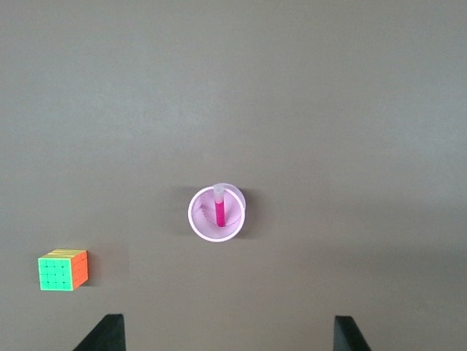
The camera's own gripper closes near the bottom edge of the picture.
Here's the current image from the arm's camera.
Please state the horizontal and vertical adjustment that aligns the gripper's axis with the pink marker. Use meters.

Shift 0.046 metres left and 0.047 metres up.

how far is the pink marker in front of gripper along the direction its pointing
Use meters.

I'd say 0.424 metres.

